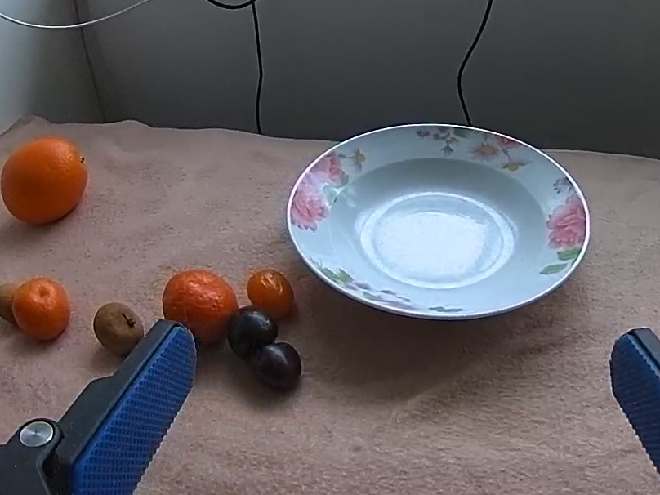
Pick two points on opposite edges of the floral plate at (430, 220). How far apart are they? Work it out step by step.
True size ≈ 17.3 cm
Opposite edges: (287, 221), (588, 221)
Size in pixels = 588 − 287 = 301 px
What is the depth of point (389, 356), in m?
0.240
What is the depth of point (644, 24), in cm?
45.5
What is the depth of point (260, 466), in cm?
18.5
